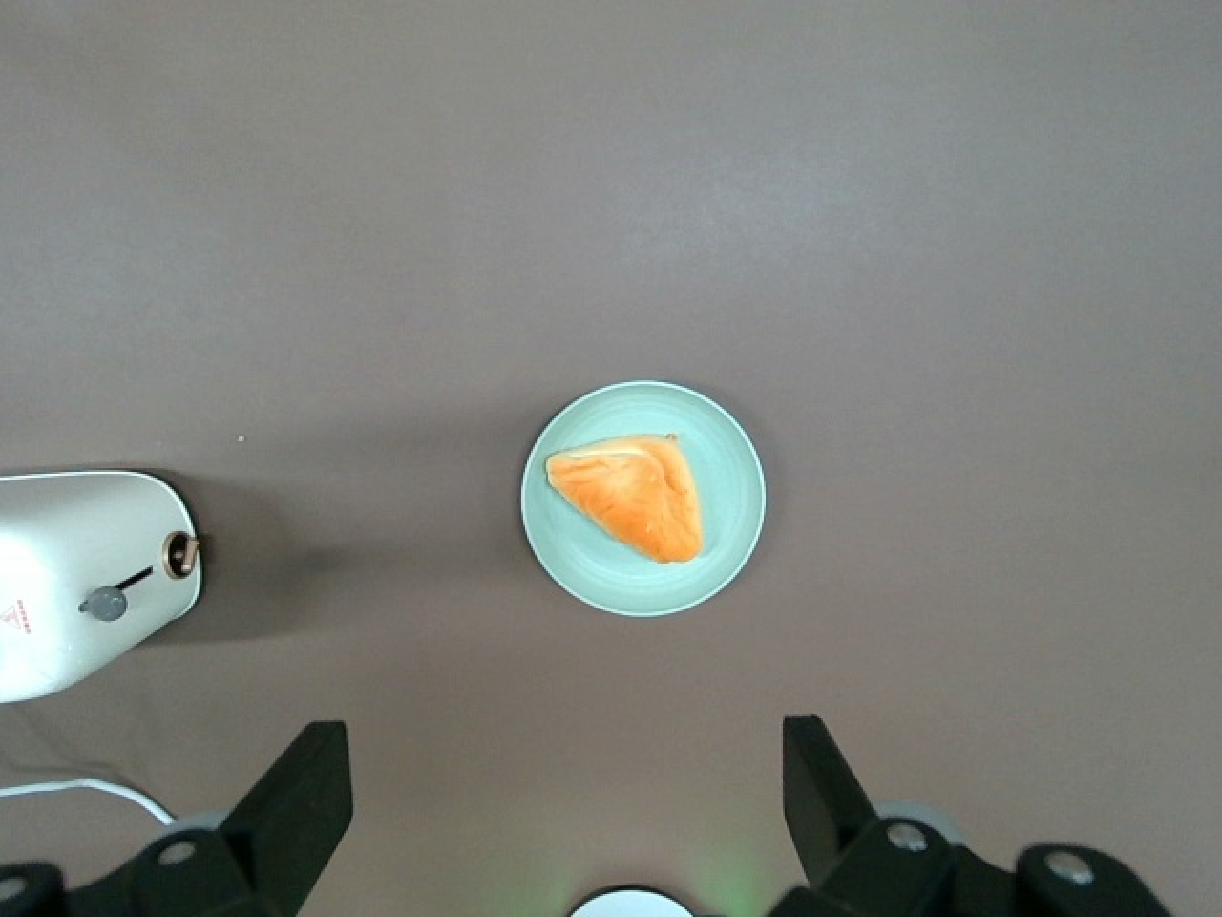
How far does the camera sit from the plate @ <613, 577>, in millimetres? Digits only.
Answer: 627
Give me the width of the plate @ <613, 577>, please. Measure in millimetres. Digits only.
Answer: 201
